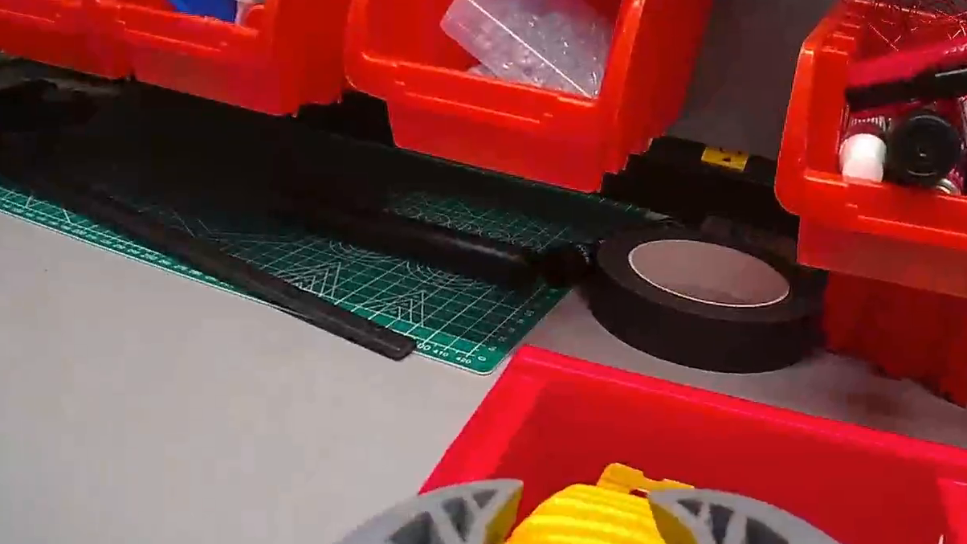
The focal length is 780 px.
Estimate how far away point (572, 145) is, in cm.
25.9
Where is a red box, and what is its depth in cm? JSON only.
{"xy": [511, 127], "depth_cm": 25.8}
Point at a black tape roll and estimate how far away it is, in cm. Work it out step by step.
Location: (690, 299)
Endpoints: (594, 267), (818, 340)
Size in pixels = sqrt((818 - 594)^2 + (340 - 267)^2) = 236 px
True size: about 10.8 cm
Depth = focal length * true size / size in pixels = 780 * 10.8 / 236 = 35.7 cm
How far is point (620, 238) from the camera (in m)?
0.404
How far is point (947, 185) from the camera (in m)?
0.232
